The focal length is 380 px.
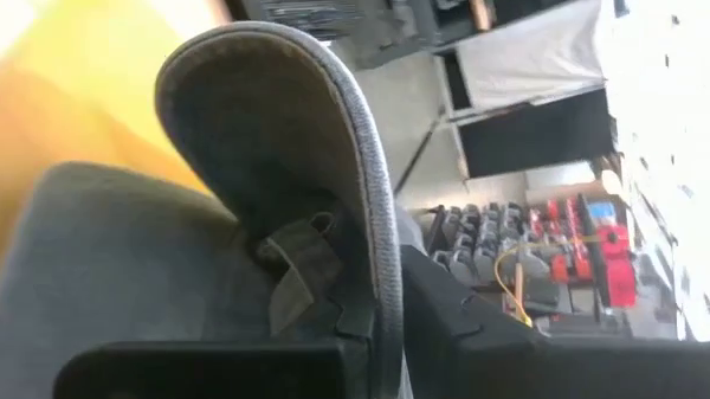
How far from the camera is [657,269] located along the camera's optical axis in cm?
457.8

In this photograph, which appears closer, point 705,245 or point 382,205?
point 382,205

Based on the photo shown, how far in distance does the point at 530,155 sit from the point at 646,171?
4.172ft

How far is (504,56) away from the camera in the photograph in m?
4.41

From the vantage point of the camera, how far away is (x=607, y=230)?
2.65 meters

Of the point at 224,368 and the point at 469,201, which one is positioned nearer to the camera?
the point at 224,368

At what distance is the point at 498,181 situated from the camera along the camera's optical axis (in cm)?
510.1

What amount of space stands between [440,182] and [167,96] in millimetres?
4076

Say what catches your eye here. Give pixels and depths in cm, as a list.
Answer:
- brim (273, 123): 14.5 cm
- crown (84, 253): 14.7 cm

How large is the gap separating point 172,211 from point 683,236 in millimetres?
5794

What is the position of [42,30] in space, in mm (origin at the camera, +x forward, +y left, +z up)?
(170, 142, 77)

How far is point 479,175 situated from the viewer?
5106mm

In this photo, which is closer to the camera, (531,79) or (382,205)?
(382,205)

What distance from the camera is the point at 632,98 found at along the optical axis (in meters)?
4.32

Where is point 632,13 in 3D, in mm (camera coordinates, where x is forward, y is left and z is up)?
(4076, -2972, 1990)

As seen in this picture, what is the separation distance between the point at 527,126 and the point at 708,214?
2138mm

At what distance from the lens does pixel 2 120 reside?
152 mm

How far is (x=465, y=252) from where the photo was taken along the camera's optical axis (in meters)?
2.83
